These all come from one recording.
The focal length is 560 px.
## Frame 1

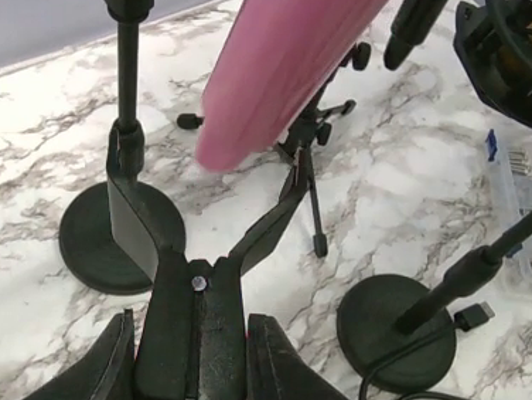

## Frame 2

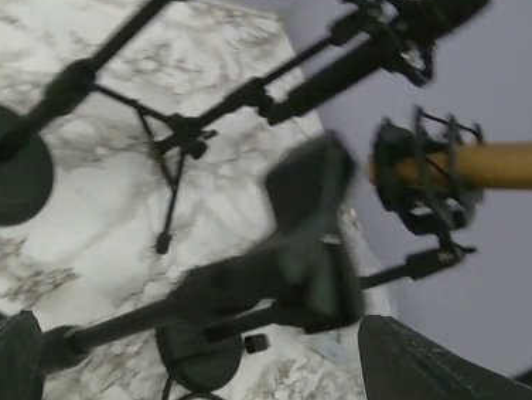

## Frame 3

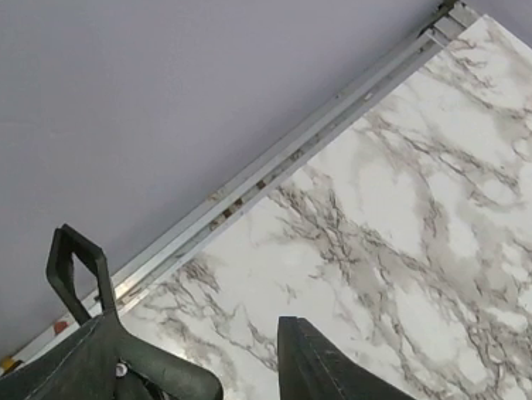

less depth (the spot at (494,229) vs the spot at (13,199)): The spot at (13,199).
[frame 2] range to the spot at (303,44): 99.7cm.
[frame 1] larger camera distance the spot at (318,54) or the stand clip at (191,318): The spot at (318,54).
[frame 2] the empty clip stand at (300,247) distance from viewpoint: 18.3cm.
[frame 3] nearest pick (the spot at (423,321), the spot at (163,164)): The spot at (163,164).
